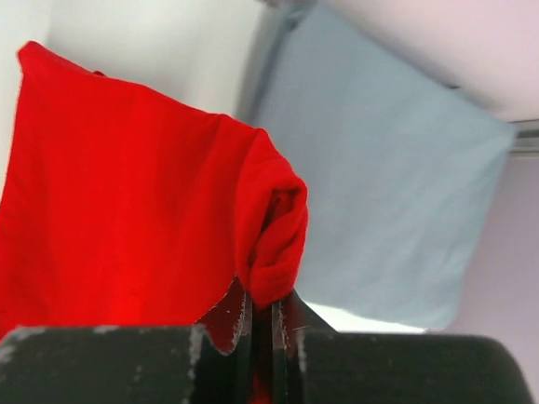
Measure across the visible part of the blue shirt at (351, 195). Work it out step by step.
Physical size: about 22.1 cm
Endpoints: (315, 304), (397, 57)
Apparent size = sqrt((397 - 315)^2 + (304 - 57)^2) = 260 px
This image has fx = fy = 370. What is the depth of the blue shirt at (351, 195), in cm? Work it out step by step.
Depth = focal length * physical size / apparent size = 370 * 22.1 / 260 = 31.5 cm
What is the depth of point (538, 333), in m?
0.35
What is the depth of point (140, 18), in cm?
25.7
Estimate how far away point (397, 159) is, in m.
0.32
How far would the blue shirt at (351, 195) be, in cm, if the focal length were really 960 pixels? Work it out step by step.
Depth = focal length * physical size / apparent size = 960 * 22.1 / 260 = 81.6 cm
